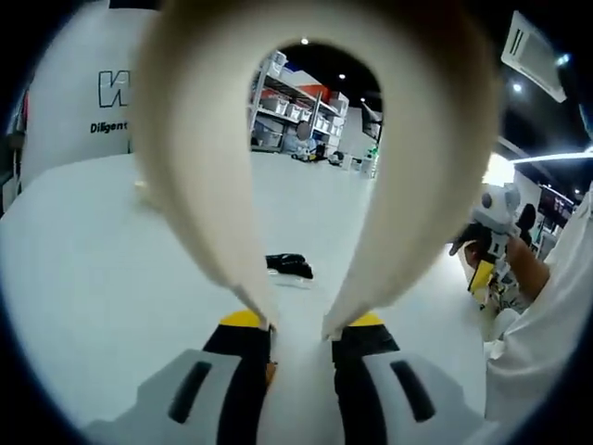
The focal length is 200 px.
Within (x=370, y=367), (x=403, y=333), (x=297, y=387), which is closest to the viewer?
(x=370, y=367)

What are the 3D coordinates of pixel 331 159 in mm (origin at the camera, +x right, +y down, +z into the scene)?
(255, -530, 1583)

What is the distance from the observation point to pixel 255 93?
2101 millimetres

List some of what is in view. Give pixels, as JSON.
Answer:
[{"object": "white table", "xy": [92, 260]}]

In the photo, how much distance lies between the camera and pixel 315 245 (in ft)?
0.846

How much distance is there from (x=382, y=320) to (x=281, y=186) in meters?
0.411

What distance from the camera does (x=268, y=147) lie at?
2.655 metres

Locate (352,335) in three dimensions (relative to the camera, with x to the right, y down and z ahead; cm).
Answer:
(2.3, 4.9, 7.4)

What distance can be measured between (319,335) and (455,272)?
0.984 ft

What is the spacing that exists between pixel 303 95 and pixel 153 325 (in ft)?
12.201

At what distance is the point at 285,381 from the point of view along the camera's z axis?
0.292 feet

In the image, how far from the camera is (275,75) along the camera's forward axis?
2193 mm

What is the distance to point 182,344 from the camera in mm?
91

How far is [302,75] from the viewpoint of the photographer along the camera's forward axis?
3320 millimetres

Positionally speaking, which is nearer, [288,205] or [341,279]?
[341,279]

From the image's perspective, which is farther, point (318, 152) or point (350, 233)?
point (318, 152)

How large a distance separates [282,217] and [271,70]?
2752 millimetres

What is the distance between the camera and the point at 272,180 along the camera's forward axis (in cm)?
55.4
